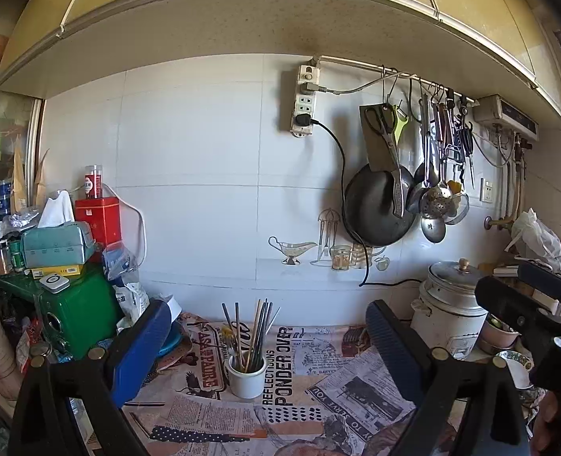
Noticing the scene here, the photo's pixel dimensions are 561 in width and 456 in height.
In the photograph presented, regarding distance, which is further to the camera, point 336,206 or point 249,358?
point 336,206

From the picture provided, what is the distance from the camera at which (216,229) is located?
65.8 cm

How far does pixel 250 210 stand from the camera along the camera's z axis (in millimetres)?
652

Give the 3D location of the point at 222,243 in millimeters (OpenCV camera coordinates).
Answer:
(-162, 42, 667)

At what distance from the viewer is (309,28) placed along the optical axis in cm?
41.8

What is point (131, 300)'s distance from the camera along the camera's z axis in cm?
50.5

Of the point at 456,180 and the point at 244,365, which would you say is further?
the point at 456,180

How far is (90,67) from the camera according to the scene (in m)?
0.445

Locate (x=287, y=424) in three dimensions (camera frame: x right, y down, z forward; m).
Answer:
(0.021, 0.419, 0.395)

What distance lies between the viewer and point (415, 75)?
1.665ft

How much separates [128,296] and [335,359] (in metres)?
0.593

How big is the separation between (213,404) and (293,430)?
190mm

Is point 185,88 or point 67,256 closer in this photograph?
point 67,256

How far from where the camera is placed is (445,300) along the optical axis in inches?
20.59

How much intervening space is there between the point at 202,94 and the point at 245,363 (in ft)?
2.328

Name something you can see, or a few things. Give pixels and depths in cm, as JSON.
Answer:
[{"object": "printed newspaper-pattern cloth", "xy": [284, 407], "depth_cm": 44.6}, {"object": "perforated skimmer", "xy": [436, 205], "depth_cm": 58.7}]

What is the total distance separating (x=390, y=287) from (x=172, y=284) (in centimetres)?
69.3

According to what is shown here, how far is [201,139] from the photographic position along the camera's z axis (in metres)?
0.608
